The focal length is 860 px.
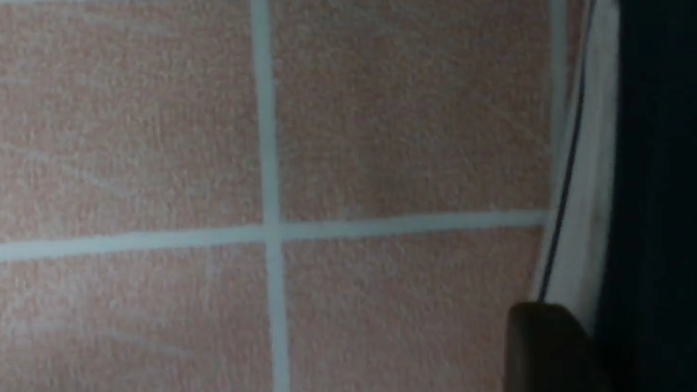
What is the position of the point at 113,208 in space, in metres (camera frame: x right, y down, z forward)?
(-0.040, 0.002, 0.145)

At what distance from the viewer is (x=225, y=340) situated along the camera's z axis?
0.152 metres

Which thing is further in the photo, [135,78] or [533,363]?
[135,78]

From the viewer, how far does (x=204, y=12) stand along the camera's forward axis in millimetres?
141

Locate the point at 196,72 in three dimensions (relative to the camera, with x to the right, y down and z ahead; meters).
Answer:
(-0.025, -0.021, 0.142)

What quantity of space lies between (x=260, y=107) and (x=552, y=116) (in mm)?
51

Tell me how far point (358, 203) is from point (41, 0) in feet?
0.205

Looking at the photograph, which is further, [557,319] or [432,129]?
[432,129]

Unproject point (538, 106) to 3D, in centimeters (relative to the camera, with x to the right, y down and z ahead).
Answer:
(3.3, -1.6, 15.1)

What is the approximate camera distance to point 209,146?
14.5 cm

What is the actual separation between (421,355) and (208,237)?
4.4 cm

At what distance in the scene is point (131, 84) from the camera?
14.1cm

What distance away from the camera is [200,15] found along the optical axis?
141 mm

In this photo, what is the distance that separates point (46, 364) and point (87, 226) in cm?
2.5

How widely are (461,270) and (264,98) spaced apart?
0.152 ft

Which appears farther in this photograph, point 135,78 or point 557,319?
point 135,78

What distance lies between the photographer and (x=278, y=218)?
149 millimetres

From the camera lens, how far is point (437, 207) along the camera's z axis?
153mm

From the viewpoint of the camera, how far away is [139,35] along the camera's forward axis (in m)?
0.140

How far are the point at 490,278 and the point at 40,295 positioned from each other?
0.078 meters

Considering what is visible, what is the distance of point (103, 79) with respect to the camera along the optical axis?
14.0 cm
